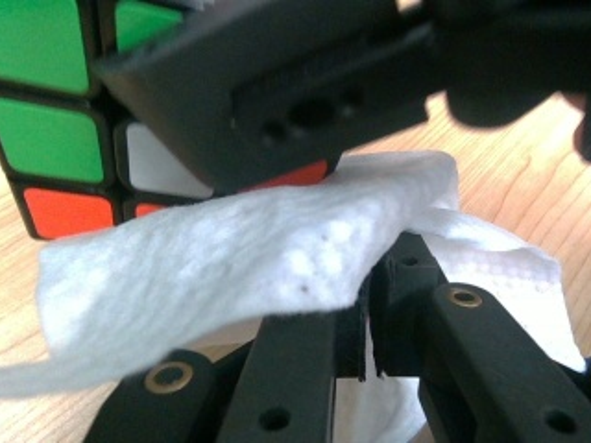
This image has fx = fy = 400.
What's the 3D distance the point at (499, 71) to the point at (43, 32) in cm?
approx. 5 centimetres
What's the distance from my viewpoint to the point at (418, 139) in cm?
approx. 22 centimetres
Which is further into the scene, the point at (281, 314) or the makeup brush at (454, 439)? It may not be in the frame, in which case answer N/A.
N/A
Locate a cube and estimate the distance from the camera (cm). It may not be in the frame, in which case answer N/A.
(32, 120), 5 centimetres
